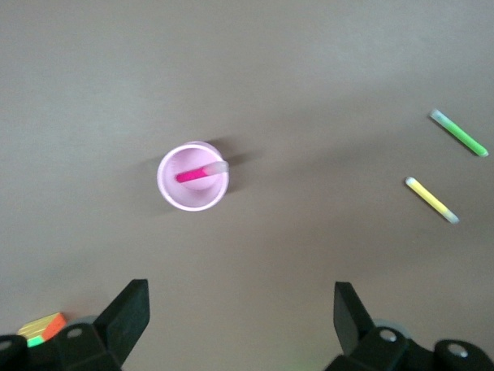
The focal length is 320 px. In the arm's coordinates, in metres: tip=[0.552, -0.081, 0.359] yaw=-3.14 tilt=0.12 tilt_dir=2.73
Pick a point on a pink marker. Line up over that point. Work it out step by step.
Pink marker: at (214, 168)
Going straight down, the gripper lands at: (231, 187)
Gap right in the picture ≈ -0.022 m
Gap up in the picture ≈ 0.043 m
Picture right, in the arm's axes = (cos(yaw), sin(yaw)) = (cos(-3.14), sin(-3.14)) = (-1.000, -0.002)
Picture up, in the arm's axes = (-sin(yaw), cos(yaw)) = (0.002, -1.000)
Move = gap right × picture right + gap up × picture up = -0.022 × (-1.000, -0.002) + 0.043 × (0.002, -1.000) = (0.022, -0.043) m
Goal = tip + move = (0.552, -0.081) + (0.022, -0.043) = (0.574, -0.124) m
Length of the move = √(0.022² + (-0.043)²) = 0.048 m
Already lined up (within 0.02 m)? 0.048 ≥ 0.02, so no
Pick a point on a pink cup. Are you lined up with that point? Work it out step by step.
Pink cup: at (197, 195)
Going straight down, the gripper lands at: (231, 187)
Gap right in the picture ≈ -0.054 m
Gap up in the picture ≈ -0.007 m
Picture right, in the arm's axes = (cos(yaw), sin(yaw)) = (cos(-3.14), sin(-3.14)) = (-1.000, -0.002)
Picture up, in the arm's axes = (-sin(yaw), cos(yaw)) = (0.002, -1.000)
Move = gap right × picture right + gap up × picture up = -0.054 × (-1.000, -0.002) + (-0.007) × (0.002, -1.000) = (0.054, 0.007) m
Goal = tip + move = (0.552, -0.081) + (0.054, 0.007) = (0.606, -0.074) m
Length of the move = √(0.054² + 0.007²) = 0.054 m
Lined up (within 0.02 m)? 0.054 ≥ 0.02, so no
